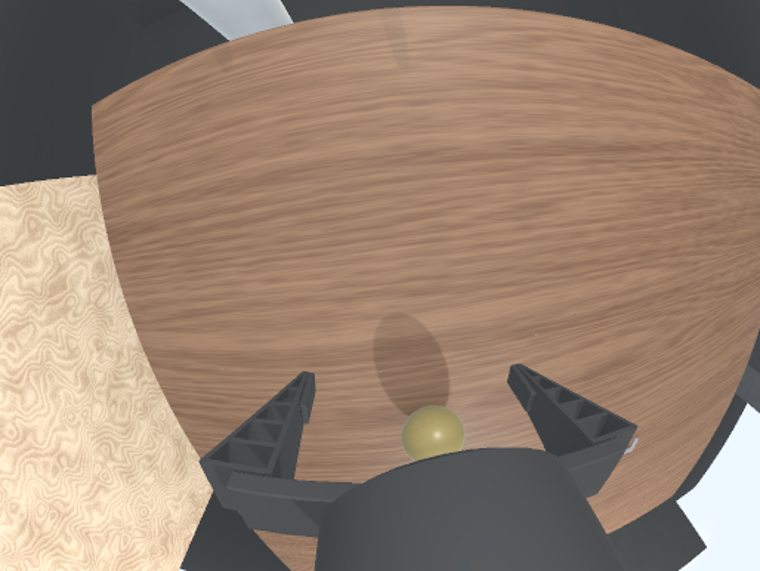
> The ball seen at (x=432, y=432) left of the gripper? True or false?
False
> How far is point (x=615, y=102) displaced sideways from the gripper fingers in m? No need to be exact. Use signs: + is right.
0.14
> how much further does the gripper need to advance to be level with the ball seen at (x=432, y=432)
Use m. No need to be exact.
0.04
> Where do I need to move, side to side and up and down, to be pointing at point (x=478, y=403) in m? No need to be exact. Count right and down as positive.
[0.06, 0.07]
> How far forward until the jaws are level with point (x=478, y=403) in m? No need to be exact.
0.07
> Going 0.13 metres along the direction the fingers point: short of point (x=615, y=102) still? True or false?
False
> I need the distance between the fingertips and point (x=405, y=126). Use m. No need to be exact.
0.12
